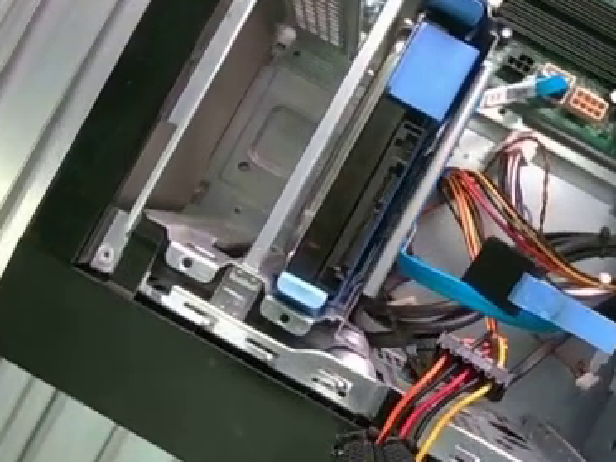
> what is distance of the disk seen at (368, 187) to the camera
0.216 m
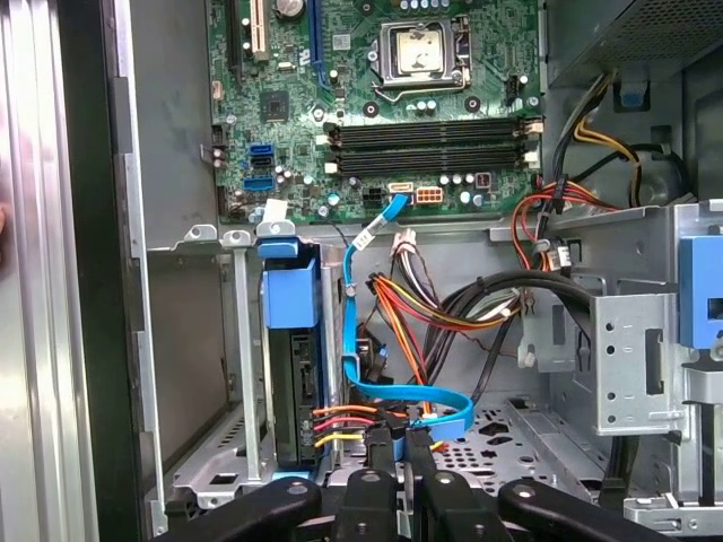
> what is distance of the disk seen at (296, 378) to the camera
0.208 m
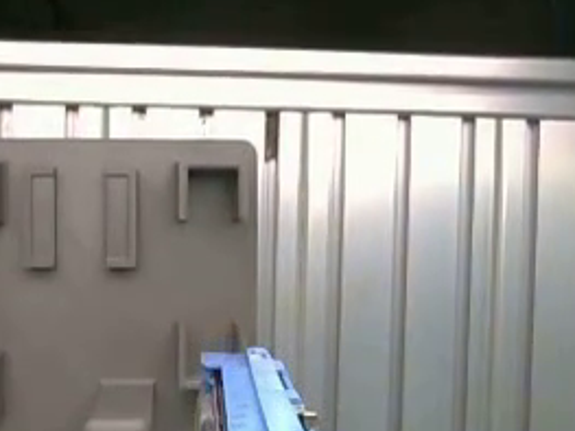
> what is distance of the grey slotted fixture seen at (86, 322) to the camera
0.496 m
